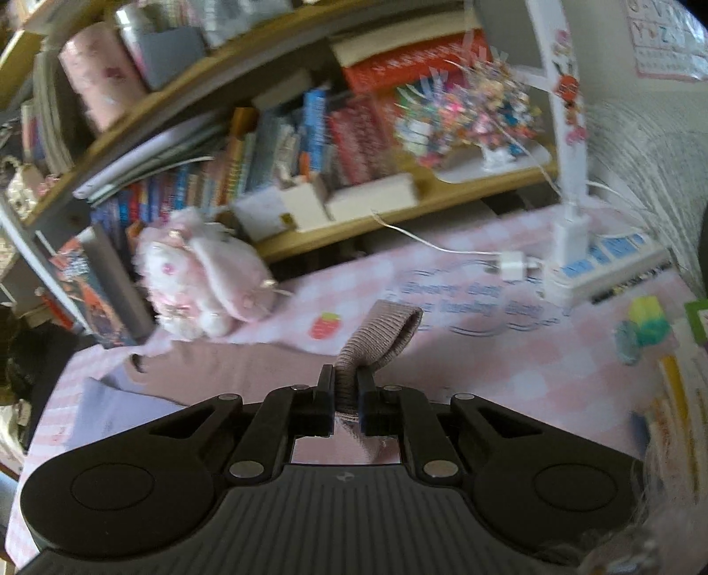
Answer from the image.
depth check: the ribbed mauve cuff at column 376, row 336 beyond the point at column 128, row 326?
no

